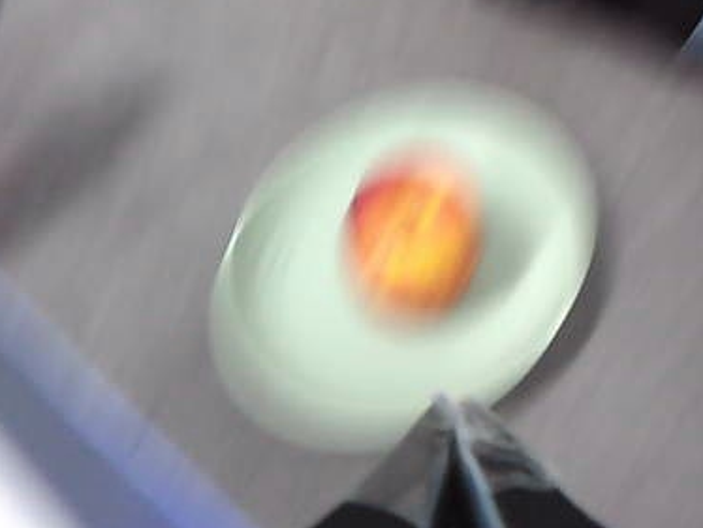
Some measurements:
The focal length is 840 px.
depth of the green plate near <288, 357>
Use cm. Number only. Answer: 46.0
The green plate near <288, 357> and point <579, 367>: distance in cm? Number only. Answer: 15.4
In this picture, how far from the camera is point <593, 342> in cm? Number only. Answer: 41.8
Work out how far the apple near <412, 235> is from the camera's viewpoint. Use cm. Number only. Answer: 40.1
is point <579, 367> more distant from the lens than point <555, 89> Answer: Nope
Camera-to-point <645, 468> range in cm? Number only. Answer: 37.5
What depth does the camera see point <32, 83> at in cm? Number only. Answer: 65.4
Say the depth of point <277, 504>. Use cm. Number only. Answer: 41.5
